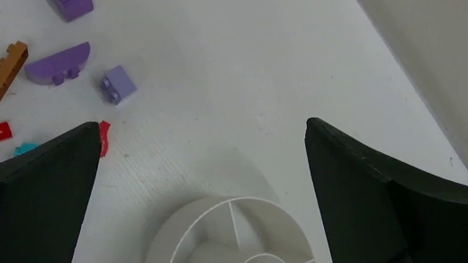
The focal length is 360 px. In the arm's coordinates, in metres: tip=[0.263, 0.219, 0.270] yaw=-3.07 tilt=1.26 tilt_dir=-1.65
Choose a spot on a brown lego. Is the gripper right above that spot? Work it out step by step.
Brown lego: pixel (0, 79)
Spot straight below the gripper: (106, 178)
Offset right in the image ≈ -0.105 m
Offset up in the image ≈ 0.079 m
Image right, in the arm's axes = (cos(yaw), sin(yaw)) = (cos(-3.07), sin(-3.07)) = (-0.997, -0.072)
Image up, in the arm's axes = (-sin(yaw), cos(yaw)) = (0.072, -0.997)
Move = offset right · image right + offset up · image up = -0.105 · (-0.997, -0.072) + 0.079 · (0.072, -0.997) = (0.110, -0.071) m
Target = tip + move = (0.263, 0.219) + (0.110, -0.071) = (0.373, 0.148) m
Distance to move = √(0.110² + (-0.071)²) = 0.131 m
Lined up (within 0.02 m)? 0.131 ≥ 0.02, so no
